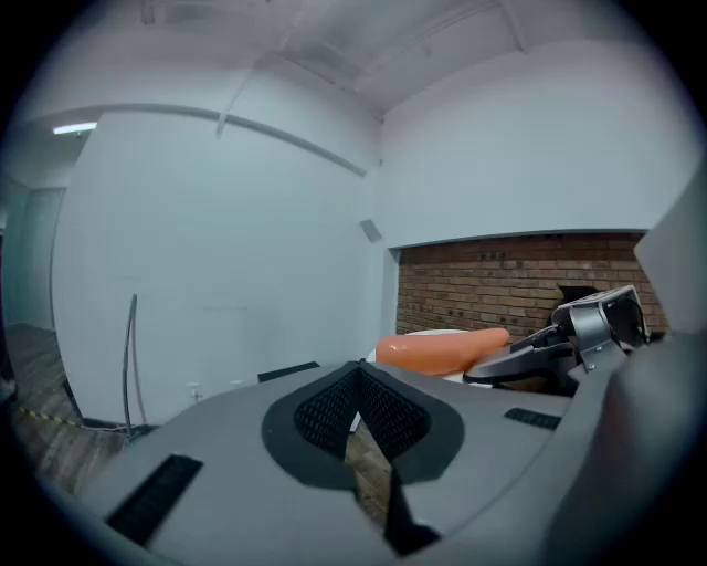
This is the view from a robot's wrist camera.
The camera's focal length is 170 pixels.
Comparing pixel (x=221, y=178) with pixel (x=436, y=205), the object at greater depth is pixel (x=436, y=205).
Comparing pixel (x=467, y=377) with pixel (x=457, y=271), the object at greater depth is pixel (x=457, y=271).
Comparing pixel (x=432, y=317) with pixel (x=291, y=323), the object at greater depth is pixel (x=432, y=317).
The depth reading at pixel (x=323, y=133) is 41 in.
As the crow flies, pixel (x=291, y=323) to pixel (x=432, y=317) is 41 in.
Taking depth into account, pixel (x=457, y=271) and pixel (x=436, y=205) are 20 in apart.
